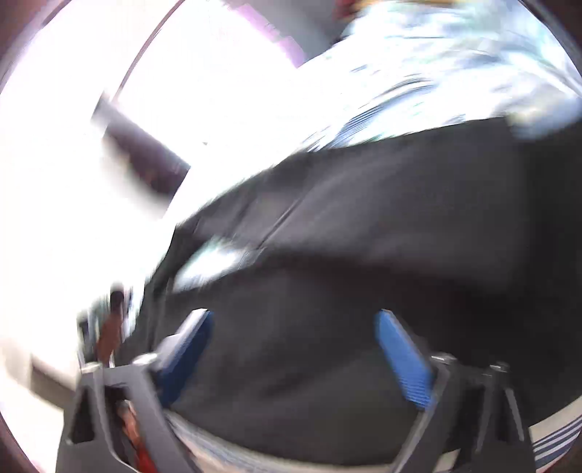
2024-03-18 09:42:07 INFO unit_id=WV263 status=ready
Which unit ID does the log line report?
The log line reports unit ID WV263.
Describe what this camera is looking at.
A large piece of black fabric, possibly a garment, lies over a pale patterned surface. Two gripper fingers reach in from the bottom edge, and the left side of the view is very bright and blurry.
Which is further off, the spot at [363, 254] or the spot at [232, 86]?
the spot at [232, 86]
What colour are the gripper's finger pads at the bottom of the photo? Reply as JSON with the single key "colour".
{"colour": "blue"}
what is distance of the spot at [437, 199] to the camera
0.11 meters
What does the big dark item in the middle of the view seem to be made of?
It seems to be made of fabric.
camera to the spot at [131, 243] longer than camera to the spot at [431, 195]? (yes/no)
yes
